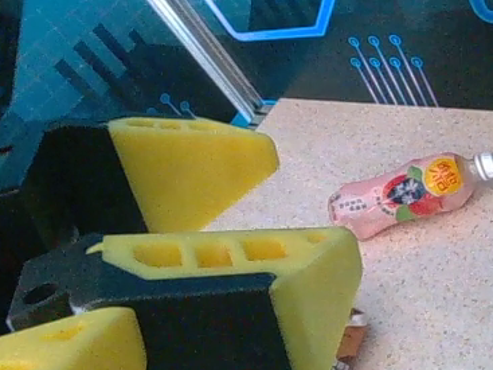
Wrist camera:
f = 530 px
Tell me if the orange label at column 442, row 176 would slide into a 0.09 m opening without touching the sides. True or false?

true

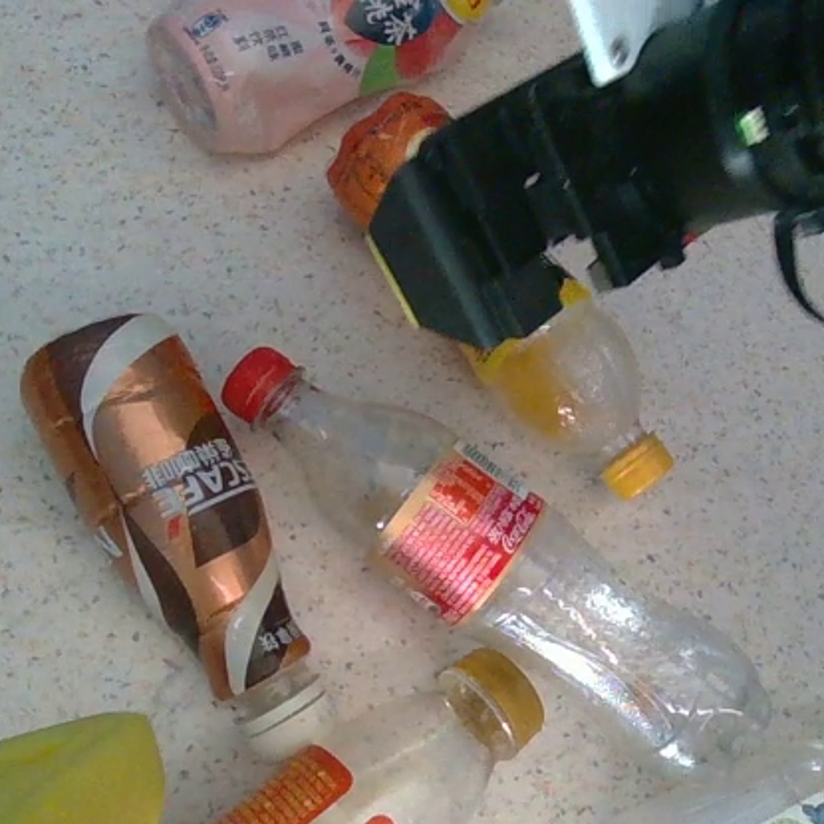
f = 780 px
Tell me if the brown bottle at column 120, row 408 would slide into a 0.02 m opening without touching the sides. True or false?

false

